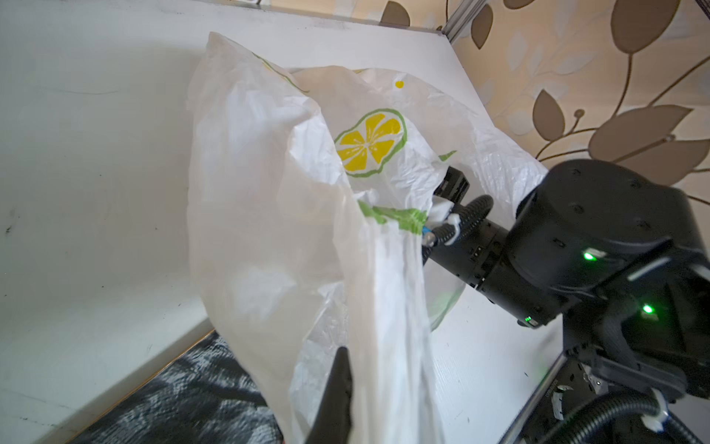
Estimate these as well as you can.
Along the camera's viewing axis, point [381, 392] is 7.3 cm out.
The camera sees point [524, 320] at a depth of 19.6 cm.
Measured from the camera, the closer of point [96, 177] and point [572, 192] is point [572, 192].
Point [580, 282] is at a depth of 14.6 cm.
